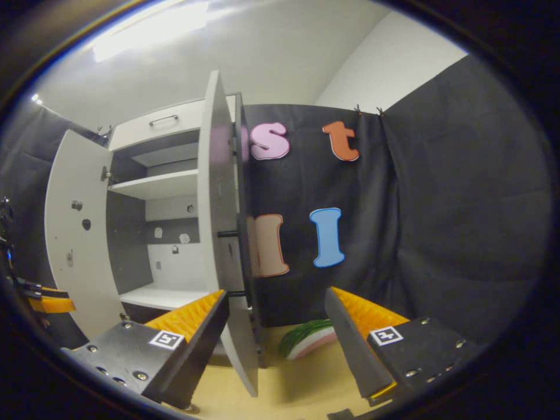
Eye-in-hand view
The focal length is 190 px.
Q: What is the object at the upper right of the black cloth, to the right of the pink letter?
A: It is an orange-red cutout of the letter t.
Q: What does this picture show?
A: It shows a robot gripper in front of an open white cabinet, with large coloured letters on a black cloth beside it.
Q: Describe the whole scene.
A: A white cabinet with open doors and empty-looking shelves stands against a dark cloth backdrop with colourful letter cutouts on it. Two gripper fingers with orange inner surfaces and black-and-white square markers reach in from the bottom. A green, white and pink object lies on a light wooden surface between them.
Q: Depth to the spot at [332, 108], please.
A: 95.7 cm.
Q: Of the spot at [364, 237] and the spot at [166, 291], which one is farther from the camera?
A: Looks like the spot at [364, 237].
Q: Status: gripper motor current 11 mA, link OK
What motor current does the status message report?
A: 11 mA
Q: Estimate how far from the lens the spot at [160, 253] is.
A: The camera is 72.1 cm from the spot at [160, 253].
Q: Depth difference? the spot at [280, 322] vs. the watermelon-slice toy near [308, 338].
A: Around 25.3 cm deeper.
